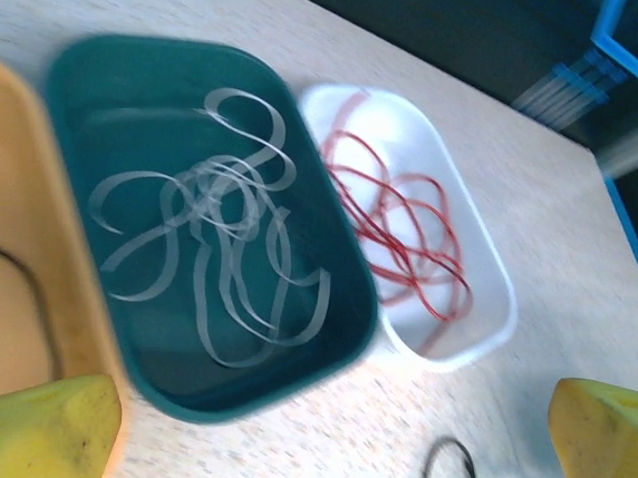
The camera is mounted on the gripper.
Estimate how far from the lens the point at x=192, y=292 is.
29.3 centimeters.
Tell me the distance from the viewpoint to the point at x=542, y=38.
59.8 centimeters.
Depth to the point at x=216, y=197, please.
33.1 centimeters.
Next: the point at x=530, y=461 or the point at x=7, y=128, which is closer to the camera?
The point at x=7, y=128.
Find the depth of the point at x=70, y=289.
22.2 centimeters.
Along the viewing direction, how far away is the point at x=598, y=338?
55.0 centimeters.
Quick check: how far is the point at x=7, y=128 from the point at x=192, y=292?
14.3 centimeters.
